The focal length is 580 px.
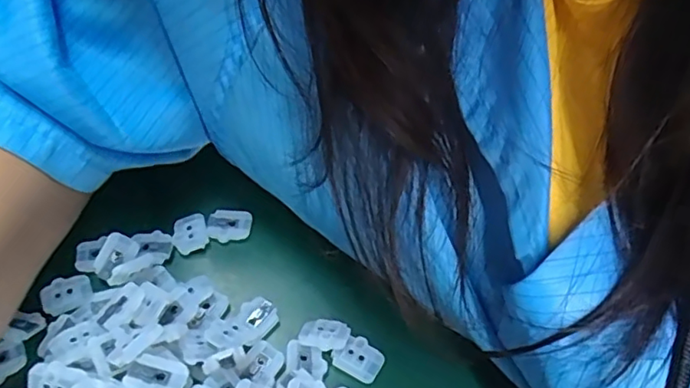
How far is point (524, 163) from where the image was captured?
185 millimetres

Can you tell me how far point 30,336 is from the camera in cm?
25.2

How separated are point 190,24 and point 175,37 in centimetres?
1.2

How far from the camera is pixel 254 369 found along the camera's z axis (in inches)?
9.83

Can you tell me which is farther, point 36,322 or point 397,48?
point 36,322

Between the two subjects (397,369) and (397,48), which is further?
(397,369)

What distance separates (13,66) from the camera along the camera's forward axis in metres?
0.231

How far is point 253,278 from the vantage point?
279mm

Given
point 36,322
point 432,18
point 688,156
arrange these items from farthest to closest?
point 36,322 > point 432,18 > point 688,156

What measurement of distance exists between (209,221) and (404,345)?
0.379 ft

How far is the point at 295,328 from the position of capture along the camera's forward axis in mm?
262

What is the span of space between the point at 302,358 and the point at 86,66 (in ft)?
0.532

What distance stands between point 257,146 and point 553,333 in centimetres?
14.3

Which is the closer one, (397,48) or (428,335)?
(397,48)

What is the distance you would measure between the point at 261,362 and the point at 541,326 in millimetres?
127

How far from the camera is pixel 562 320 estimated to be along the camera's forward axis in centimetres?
17.2

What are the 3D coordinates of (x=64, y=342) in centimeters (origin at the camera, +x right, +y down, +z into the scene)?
(-11.8, 6.2, 24.1)

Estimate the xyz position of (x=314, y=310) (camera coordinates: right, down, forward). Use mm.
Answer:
(-14, 54, 267)

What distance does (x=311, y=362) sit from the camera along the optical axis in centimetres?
25.2

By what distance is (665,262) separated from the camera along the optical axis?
0.530ft

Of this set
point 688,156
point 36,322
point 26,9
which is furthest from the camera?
point 36,322

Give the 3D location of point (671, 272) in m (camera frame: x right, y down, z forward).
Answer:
(0.090, 0.022, 0.159)
